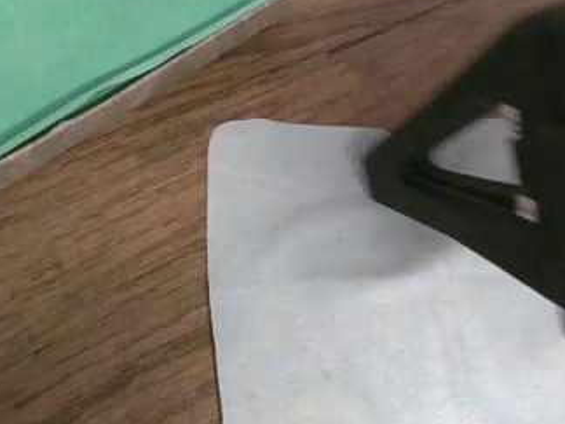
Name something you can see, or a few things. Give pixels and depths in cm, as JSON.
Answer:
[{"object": "pale blue cloth", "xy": [419, 362], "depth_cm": 19.8}]

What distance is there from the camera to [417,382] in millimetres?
195

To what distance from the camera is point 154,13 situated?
0.221m

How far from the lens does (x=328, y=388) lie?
0.624 ft

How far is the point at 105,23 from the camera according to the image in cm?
21.6

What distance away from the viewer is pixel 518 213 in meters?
0.166

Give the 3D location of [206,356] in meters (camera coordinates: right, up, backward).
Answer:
(-0.020, -0.040, -0.187)

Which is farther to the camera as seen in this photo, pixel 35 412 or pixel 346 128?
pixel 346 128

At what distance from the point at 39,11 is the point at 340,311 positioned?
0.411ft

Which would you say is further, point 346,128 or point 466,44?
point 466,44

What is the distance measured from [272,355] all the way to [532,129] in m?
0.096

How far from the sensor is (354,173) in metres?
0.217

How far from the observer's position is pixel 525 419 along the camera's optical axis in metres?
0.198

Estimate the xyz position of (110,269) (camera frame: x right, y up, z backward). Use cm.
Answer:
(-4.6, -1.6, -19.1)

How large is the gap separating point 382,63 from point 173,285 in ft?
0.342

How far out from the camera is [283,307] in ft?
0.644

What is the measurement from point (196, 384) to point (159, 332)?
0.017 meters

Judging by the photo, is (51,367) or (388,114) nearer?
(51,367)
